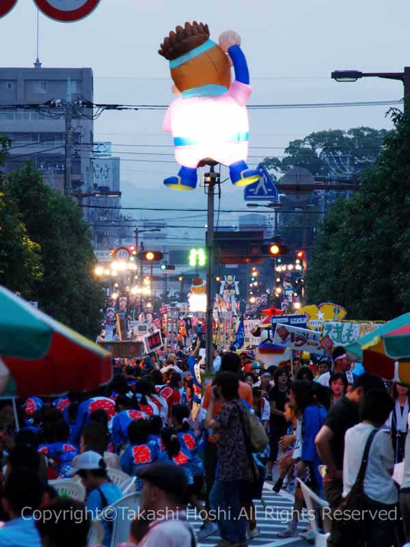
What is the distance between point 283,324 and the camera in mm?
22312

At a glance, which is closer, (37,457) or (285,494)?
(37,457)

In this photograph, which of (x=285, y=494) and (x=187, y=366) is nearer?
(x=285, y=494)

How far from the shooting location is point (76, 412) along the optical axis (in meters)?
12.7

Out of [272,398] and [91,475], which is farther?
[272,398]

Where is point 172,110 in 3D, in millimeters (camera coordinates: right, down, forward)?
(-448, -2251, 14641)

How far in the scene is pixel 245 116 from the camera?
1484 cm

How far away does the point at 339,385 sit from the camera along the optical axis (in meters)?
11.4

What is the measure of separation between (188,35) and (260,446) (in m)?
6.59

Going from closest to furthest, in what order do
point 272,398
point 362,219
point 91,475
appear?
point 91,475
point 272,398
point 362,219

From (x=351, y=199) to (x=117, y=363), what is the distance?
12.1 metres

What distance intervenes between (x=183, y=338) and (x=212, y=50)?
50.0 meters

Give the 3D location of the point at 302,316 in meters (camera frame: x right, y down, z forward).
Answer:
(2.24, 1.00, 24.39)

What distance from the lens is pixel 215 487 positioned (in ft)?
31.8

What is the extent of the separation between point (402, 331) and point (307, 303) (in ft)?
167

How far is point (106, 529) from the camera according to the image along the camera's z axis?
7.39m

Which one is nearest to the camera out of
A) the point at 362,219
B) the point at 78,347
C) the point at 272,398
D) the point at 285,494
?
the point at 78,347

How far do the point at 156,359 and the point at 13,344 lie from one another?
2957 cm

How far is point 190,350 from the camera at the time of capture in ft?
164

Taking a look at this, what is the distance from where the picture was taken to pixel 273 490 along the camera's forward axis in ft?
47.4

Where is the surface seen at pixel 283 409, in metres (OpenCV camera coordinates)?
(1.25, 2.18, 17.00)

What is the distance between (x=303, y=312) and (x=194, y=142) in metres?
17.0

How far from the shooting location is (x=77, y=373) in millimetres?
6066
